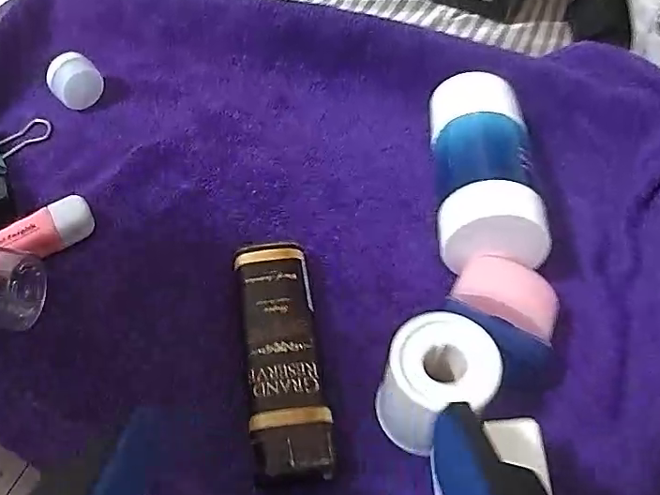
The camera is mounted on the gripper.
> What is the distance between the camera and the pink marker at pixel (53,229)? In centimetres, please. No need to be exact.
about 20 cm
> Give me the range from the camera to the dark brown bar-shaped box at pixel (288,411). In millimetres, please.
about 155 mm
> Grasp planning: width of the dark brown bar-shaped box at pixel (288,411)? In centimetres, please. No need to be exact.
about 2 cm
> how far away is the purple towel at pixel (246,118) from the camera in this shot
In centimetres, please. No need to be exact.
about 24 cm
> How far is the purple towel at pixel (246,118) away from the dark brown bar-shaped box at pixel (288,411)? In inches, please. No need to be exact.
about 5 in
